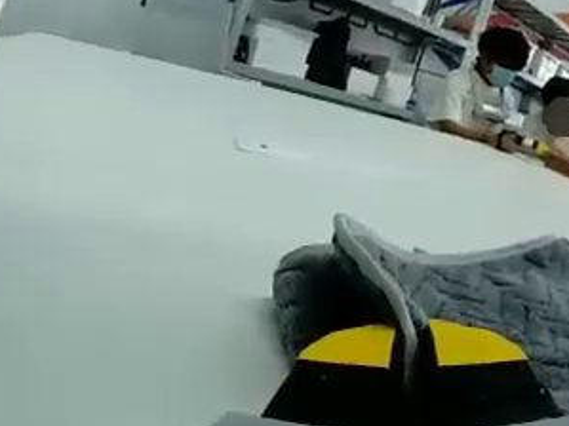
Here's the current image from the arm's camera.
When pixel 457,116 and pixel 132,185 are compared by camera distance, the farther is pixel 457,116.
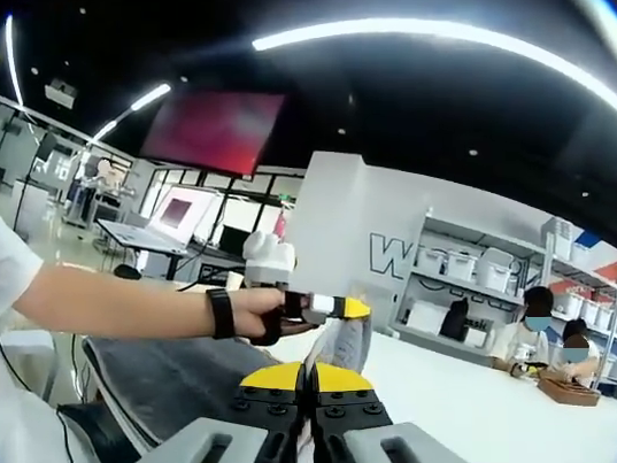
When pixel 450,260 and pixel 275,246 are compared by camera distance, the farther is pixel 450,260.
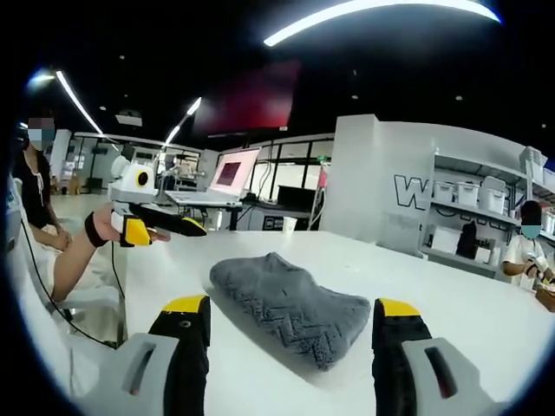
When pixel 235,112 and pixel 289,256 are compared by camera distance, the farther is pixel 235,112.
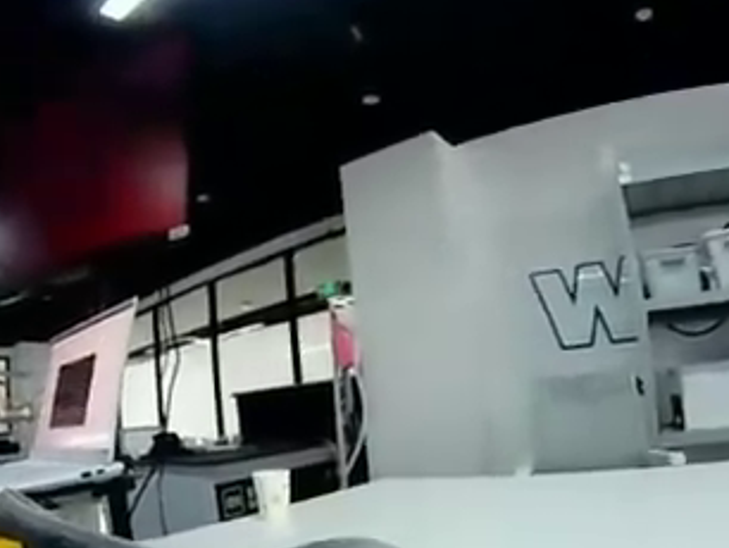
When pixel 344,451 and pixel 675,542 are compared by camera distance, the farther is pixel 344,451.
